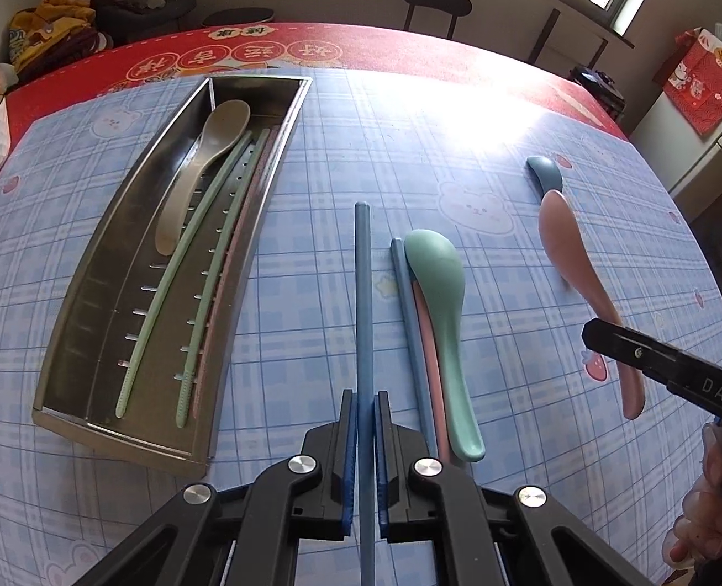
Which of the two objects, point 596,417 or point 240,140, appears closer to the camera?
point 596,417

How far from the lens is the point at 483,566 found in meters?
0.040

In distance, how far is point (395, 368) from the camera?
7.07 inches

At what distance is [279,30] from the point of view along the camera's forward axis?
39.1cm

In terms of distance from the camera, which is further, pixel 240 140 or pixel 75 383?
pixel 240 140

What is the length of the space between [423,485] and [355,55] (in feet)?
1.520

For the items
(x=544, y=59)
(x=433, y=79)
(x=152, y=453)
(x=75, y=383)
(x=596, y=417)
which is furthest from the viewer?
(x=544, y=59)

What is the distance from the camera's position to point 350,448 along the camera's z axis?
0.272 ft

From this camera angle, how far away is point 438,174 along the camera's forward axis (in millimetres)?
264

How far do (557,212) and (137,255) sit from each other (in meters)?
0.262

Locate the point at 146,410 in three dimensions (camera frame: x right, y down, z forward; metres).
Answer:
(-0.112, 0.059, 0.144)

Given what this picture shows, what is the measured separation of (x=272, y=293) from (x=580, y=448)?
0.720 ft

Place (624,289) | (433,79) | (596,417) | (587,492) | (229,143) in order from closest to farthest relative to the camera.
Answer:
1. (587,492)
2. (596,417)
3. (229,143)
4. (624,289)
5. (433,79)

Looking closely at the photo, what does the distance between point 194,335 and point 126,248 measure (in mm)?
75

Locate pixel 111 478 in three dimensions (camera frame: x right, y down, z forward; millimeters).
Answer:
(-131, 94, 122)

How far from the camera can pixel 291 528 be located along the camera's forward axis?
5.9 centimetres

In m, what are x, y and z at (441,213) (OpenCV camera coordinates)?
(0.059, -0.059, 0.241)

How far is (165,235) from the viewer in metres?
0.181

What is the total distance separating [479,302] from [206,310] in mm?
165

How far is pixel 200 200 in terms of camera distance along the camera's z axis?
21.1 cm

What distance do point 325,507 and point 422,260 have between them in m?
0.158

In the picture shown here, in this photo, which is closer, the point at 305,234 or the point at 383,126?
the point at 305,234

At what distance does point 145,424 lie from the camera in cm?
14.0
